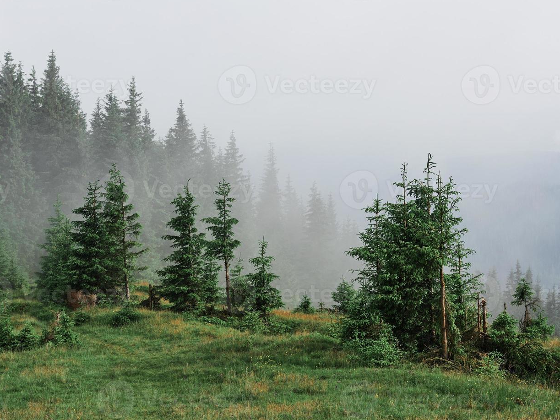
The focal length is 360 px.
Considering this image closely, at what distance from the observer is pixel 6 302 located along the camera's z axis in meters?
23.9

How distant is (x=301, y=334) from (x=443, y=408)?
11.1 meters

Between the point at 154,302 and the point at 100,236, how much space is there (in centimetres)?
621

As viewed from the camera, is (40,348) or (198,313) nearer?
(40,348)

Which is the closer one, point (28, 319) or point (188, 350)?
point (188, 350)

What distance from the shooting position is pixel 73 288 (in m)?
26.3

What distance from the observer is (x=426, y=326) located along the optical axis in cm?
1499

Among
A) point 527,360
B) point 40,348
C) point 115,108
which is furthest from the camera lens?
point 115,108

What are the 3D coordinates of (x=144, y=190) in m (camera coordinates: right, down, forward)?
(-23.81, -3.36, 62.98)

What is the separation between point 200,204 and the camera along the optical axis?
7463 cm

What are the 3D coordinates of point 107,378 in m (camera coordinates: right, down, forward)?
(-6.51, 6.37, 13.68)

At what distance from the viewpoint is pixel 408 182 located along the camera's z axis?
1595 cm

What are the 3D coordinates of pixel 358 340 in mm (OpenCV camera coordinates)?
(3188, 5294, 14975)

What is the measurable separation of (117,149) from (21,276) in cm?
3115

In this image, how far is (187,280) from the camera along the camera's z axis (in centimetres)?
2508

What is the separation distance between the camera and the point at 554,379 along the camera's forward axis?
13.4 meters

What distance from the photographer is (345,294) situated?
2897 centimetres

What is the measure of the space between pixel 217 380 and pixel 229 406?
9.37ft

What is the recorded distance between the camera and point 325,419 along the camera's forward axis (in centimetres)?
922

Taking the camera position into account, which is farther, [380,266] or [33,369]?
[380,266]

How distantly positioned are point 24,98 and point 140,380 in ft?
201

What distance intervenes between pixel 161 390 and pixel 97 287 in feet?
56.5

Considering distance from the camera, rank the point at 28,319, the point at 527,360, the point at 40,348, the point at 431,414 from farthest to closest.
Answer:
the point at 28,319, the point at 40,348, the point at 527,360, the point at 431,414
